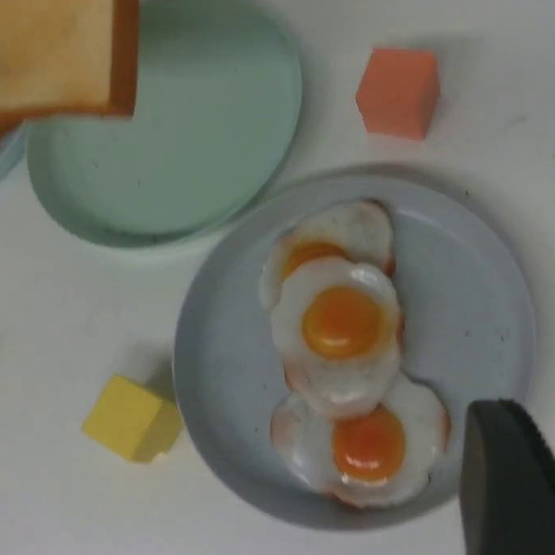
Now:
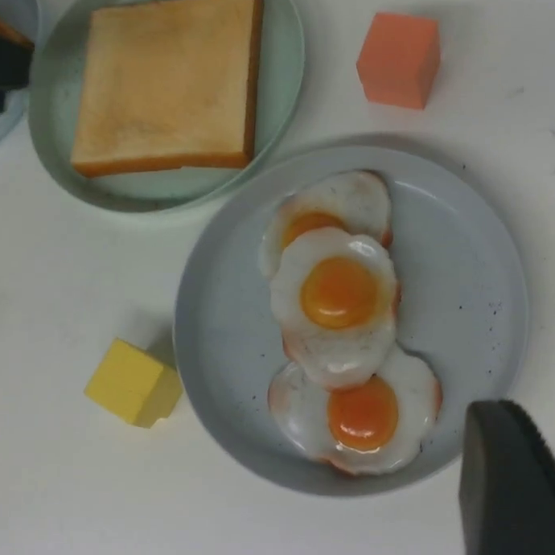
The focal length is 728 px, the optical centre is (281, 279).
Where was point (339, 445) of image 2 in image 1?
[344, 477]
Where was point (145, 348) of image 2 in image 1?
[144, 383]
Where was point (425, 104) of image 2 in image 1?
[425, 134]
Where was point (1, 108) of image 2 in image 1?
out of view
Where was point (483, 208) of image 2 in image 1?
[484, 234]
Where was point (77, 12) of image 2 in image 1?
hidden
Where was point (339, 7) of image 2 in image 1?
[336, 43]
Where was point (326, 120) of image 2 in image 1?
[325, 152]
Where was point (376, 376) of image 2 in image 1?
[381, 405]
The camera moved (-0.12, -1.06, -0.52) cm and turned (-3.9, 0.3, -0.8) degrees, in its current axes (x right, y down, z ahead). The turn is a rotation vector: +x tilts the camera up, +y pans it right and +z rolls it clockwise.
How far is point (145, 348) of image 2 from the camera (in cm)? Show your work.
Match in image 1: (144, 383)
Lens distortion: small
With the camera's turn undone = (144, 383) rotated by (3.9, -0.3, 0.8) degrees = (140, 331)
Shift in y = 331 − 348 = -17 px
Pixels from centre = 331 − 279 = 52 px
Depth = (focal length × move down − pixels from centre × move ahead) ÷ shift = (728 × (-1.06) − 52 × (-0.52)) ÷ (-17) = (-771.68 − (-27.04)) ÷ (-17) = -744.64 ÷ (-17) = 43.8 cm
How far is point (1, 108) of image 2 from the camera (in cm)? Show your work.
Match in image 1: out of view, so can't triangulate
Depth ≈ 41.7 cm
